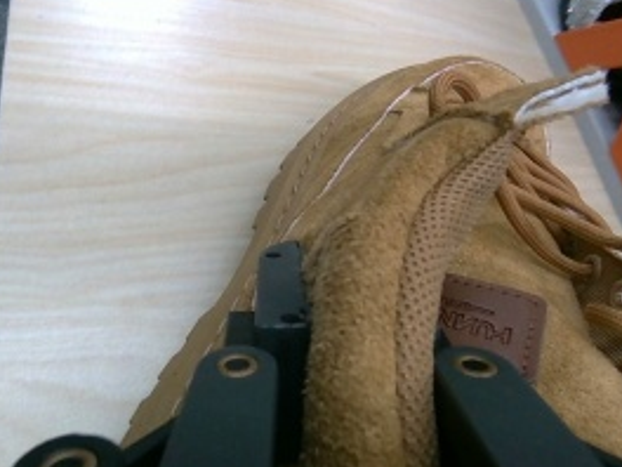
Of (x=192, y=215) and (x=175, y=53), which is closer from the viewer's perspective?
(x=192, y=215)

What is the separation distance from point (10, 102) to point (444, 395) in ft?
0.780

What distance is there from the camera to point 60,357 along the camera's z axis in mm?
188

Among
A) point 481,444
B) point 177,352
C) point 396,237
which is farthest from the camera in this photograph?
point 177,352

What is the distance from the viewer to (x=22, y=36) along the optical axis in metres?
0.247

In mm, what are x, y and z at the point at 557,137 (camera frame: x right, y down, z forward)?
(171, -66, 368)

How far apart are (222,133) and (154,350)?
0.388 feet

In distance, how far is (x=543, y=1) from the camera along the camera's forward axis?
0.430 m

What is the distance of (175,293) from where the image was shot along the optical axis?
217 mm

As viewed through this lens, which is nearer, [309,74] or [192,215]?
[192,215]

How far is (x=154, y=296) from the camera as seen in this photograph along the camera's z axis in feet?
0.698

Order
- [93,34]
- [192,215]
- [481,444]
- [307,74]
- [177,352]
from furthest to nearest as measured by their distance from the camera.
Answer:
[307,74] > [93,34] > [192,215] > [177,352] > [481,444]

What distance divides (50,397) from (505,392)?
0.171 meters

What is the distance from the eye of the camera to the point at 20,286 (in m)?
0.194

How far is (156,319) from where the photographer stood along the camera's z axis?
20.9cm

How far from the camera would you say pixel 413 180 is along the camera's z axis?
0.317ft

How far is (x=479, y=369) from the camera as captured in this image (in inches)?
2.97

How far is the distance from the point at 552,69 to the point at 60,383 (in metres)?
0.401

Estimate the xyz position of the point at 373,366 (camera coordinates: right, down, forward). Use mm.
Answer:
(9, 19, 72)

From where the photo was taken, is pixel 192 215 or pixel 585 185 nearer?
pixel 192 215

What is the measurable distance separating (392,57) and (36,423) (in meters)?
0.292

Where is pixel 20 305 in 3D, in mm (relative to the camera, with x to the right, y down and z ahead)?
(-113, 28, 191)

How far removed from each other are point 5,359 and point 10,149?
9.4 cm
